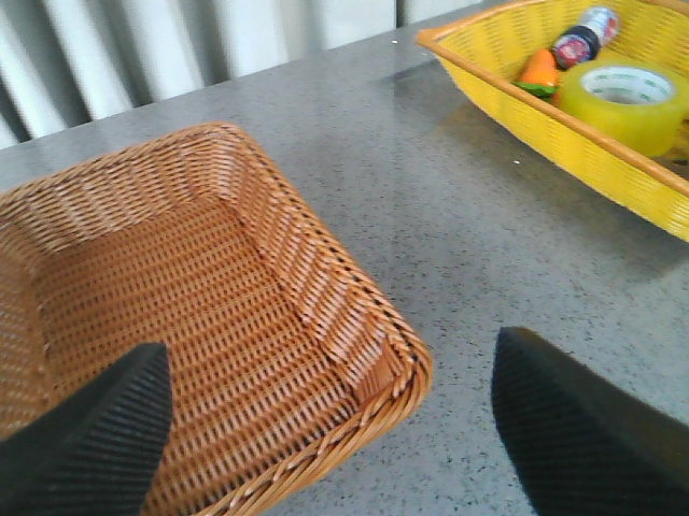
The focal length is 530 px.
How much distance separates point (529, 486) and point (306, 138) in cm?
50.8

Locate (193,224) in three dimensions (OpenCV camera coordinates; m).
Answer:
(-0.132, -0.009, 0.461)

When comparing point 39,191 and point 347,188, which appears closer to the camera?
point 39,191

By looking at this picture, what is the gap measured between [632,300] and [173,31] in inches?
21.67

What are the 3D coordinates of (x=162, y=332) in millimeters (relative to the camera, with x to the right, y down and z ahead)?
(-131, 71, 380)

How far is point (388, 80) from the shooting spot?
650mm

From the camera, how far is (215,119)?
61.4 centimetres

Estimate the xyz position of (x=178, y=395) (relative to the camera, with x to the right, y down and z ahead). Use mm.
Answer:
(-107, 103, 341)

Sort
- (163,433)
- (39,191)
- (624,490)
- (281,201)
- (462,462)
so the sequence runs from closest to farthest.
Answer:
(624,490) → (163,433) → (462,462) → (281,201) → (39,191)

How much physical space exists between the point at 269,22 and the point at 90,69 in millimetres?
218

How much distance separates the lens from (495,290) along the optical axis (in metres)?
0.40

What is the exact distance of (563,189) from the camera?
473 millimetres

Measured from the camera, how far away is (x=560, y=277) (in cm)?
40.1

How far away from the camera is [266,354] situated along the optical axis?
0.36 m

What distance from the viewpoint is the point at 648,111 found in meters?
0.46

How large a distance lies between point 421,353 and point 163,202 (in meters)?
0.29

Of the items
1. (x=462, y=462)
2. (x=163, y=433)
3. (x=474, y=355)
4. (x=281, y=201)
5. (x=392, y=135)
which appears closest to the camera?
(x=163, y=433)

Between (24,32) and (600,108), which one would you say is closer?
(600,108)

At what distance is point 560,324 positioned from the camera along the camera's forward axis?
37.1 cm

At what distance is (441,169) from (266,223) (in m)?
0.19

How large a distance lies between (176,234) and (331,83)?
0.31 m

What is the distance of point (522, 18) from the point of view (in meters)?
0.61

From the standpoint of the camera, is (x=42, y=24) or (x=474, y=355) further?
(x=42, y=24)
